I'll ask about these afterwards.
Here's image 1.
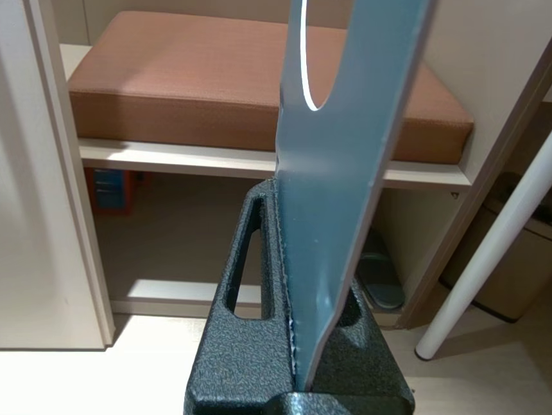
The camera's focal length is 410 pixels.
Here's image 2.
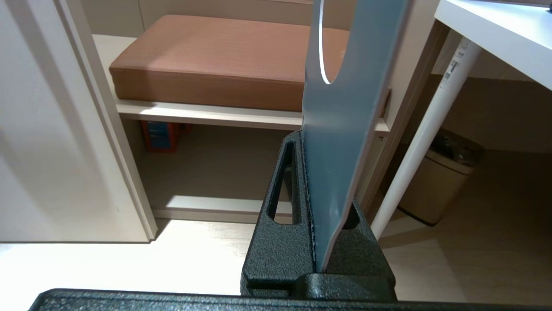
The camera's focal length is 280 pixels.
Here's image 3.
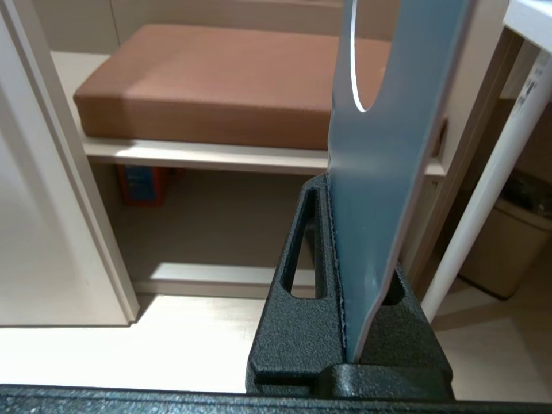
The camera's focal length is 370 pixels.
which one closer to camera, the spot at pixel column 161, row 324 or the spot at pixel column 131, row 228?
The spot at pixel column 161, row 324
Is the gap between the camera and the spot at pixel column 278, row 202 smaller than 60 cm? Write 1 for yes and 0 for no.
0
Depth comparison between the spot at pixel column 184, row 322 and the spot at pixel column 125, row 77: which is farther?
The spot at pixel column 184, row 322
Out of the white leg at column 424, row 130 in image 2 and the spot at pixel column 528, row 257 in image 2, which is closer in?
The white leg at column 424, row 130 in image 2
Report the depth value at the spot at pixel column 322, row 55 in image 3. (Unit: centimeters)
~87.4 cm
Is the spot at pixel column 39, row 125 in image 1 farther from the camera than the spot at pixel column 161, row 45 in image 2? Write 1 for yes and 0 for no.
0
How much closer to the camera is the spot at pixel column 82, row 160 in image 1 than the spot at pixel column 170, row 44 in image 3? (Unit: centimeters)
26.2 cm
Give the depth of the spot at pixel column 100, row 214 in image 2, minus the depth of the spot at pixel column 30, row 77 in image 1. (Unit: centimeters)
29.6 cm
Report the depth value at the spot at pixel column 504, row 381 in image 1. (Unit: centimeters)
~94.9 cm
